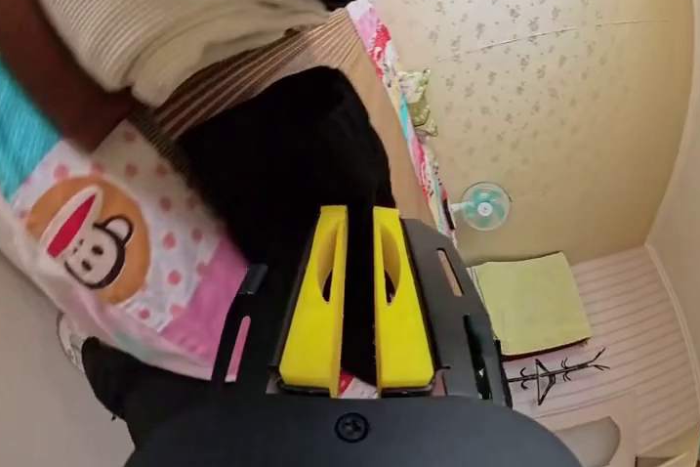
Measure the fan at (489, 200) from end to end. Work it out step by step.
Physical span ~ 42.4 cm
Opposite edges: (467, 223), (502, 188)
Apparent span = sqrt((502 - 467)**2 + (223 - 188)**2) = 49 px
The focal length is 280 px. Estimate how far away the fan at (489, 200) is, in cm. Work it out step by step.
Depth = focal length * physical span / apparent span = 280 * 42.4 / 49 = 242.3 cm
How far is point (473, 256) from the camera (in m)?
3.204
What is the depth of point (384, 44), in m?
1.424
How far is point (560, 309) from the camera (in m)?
2.547
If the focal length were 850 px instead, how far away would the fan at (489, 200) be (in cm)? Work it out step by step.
Depth = focal length * physical span / apparent span = 850 * 42.4 / 49 = 735.5 cm
